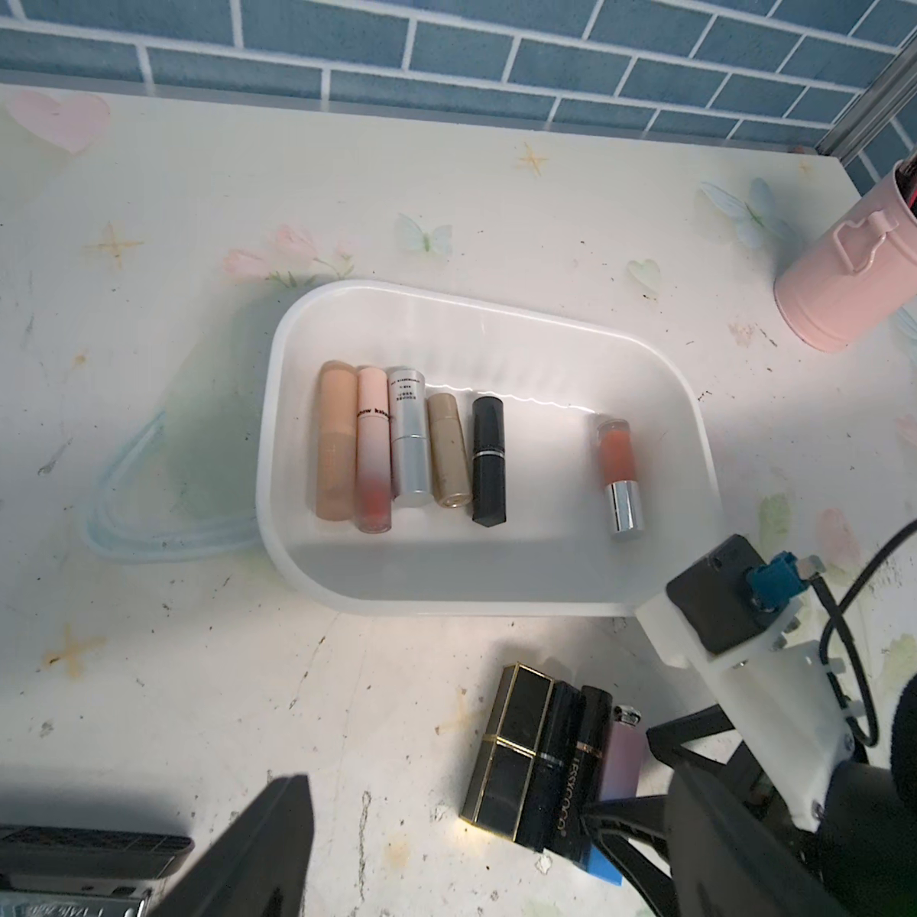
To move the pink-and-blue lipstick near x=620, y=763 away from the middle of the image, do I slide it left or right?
right
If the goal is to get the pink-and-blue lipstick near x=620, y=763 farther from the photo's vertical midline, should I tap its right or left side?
left
